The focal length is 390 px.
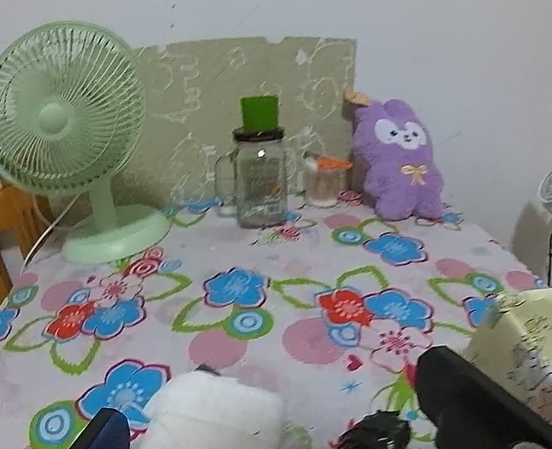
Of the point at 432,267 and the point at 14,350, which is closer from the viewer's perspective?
the point at 14,350

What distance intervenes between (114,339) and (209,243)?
0.706 ft

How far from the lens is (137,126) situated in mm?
439

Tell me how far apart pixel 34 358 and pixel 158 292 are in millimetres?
162

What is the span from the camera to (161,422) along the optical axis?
172 mm

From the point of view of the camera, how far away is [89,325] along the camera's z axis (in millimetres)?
371

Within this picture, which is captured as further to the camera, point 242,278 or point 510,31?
point 510,31

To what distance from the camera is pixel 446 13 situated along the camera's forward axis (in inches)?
24.24

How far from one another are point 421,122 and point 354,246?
346 mm

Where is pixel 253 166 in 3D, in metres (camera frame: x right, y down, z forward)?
(-0.031, -0.081, 0.536)

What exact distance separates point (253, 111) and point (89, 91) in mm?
222

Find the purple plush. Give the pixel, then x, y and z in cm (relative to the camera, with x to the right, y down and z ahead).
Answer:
(400,159), at (19.4, -10.8, 58.6)

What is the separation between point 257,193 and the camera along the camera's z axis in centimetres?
54.8

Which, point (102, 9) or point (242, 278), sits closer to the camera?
point (242, 278)

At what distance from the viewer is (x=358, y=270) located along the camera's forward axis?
0.456 meters

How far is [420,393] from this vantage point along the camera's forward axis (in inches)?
3.49

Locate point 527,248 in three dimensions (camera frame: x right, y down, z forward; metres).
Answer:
(0.654, 0.033, 0.863)

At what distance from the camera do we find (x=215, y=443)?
16.7 centimetres
